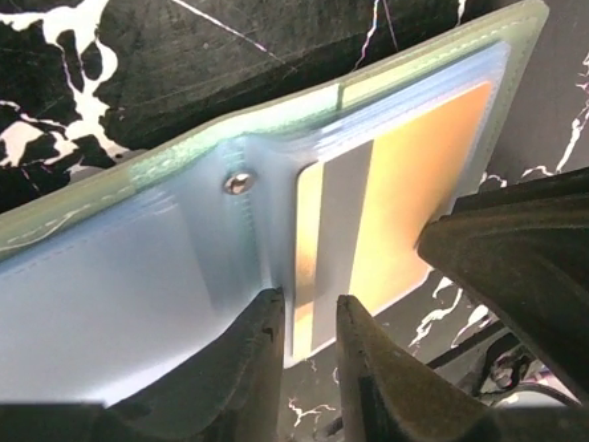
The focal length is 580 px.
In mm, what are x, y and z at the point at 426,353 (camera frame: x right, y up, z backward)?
(65, -65, -280)

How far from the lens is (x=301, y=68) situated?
0.116m

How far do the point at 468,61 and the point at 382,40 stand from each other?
0.087 ft

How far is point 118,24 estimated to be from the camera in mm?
91

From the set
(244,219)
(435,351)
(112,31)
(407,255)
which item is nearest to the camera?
(112,31)

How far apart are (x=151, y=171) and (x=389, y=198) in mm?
66

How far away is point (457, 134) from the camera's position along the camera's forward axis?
0.488 ft

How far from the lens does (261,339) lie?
0.354 ft

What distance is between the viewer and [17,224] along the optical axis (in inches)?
4.00

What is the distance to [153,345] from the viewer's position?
0.144 metres

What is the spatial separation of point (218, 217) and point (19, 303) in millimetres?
43

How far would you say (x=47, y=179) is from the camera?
102 millimetres

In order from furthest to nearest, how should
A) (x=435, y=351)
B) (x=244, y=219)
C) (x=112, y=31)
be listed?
1. (x=435, y=351)
2. (x=244, y=219)
3. (x=112, y=31)

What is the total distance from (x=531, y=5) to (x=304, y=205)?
0.075m

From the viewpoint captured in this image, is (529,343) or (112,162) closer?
(112,162)

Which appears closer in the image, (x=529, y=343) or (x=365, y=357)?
(x=365, y=357)

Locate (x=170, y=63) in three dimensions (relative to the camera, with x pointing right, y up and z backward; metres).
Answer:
(-0.021, 0.027, -0.099)

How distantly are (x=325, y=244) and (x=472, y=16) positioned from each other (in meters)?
0.065

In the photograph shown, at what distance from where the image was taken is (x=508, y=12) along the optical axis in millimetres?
136

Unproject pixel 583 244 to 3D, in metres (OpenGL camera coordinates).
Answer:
(0.068, -0.006, -0.132)

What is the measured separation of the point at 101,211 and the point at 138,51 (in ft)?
0.105

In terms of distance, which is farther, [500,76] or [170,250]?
[500,76]

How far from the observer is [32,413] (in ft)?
0.110
